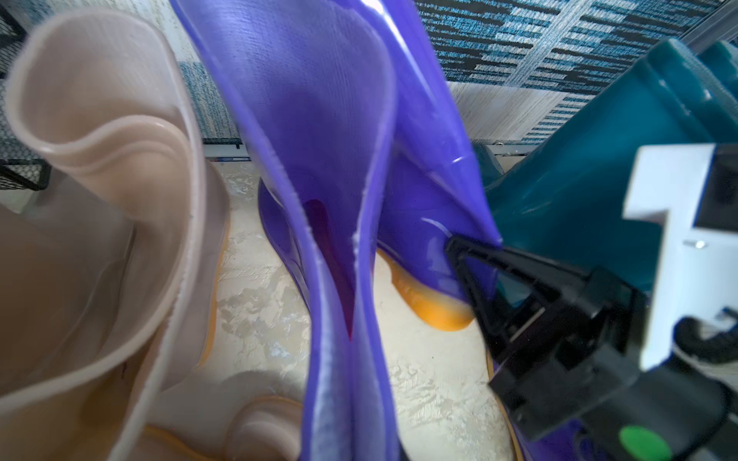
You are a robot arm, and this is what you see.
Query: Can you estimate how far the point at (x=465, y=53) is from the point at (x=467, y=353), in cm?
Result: Roughly 37.2 cm.
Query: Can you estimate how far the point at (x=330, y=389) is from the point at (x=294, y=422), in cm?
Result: Roughly 22.6 cm.
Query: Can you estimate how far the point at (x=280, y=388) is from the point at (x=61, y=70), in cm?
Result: Roughly 28.8 cm.
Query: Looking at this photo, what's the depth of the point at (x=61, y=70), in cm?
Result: Roughly 8.3 cm from the viewpoint.
